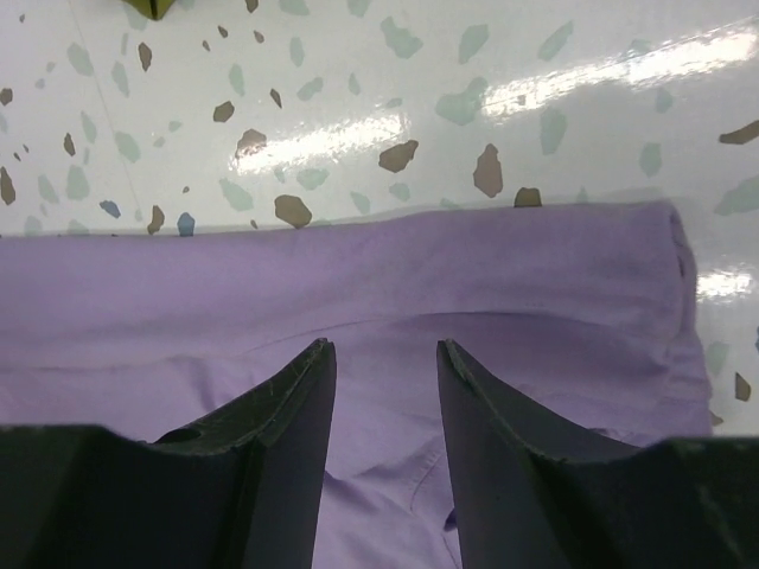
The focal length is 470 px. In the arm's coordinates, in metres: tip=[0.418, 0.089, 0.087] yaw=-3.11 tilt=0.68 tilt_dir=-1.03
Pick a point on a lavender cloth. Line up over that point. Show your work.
Lavender cloth: pixel (131, 334)
Spot straight below the gripper: (444, 288)
Gap right in the picture ≈ -0.211 m
Gap up in the picture ≈ -0.054 m
Picture right, in the arm's axes = (cos(yaw), sin(yaw)) = (cos(-3.11), sin(-3.11)) = (-1.000, -0.032)
Picture up, in the arm's axes = (-sin(yaw), cos(yaw)) = (0.032, -1.000)
Move = gap right × picture right + gap up × picture up = -0.211 × (-1.000, -0.032) + (-0.054) × (0.032, -1.000) = (0.209, 0.061) m
New position = tip + move = (0.418, 0.089) + (0.209, 0.061) = (0.627, 0.150) m
Length of the move = √(0.209² + 0.061²) = 0.218 m
Lined up to begin with (within 0.02 m)? 0.218 ≥ 0.02, so no
